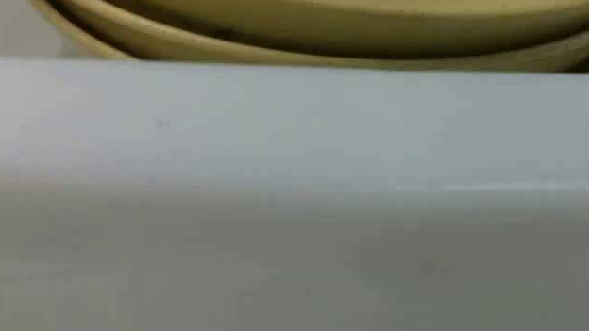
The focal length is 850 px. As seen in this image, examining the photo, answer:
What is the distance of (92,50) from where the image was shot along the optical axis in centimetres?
24.7

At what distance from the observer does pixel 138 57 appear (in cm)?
23.7

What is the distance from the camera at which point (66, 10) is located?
255mm

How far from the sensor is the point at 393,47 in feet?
0.703

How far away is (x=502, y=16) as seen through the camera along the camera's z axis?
0.681 ft

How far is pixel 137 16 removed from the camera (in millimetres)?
230
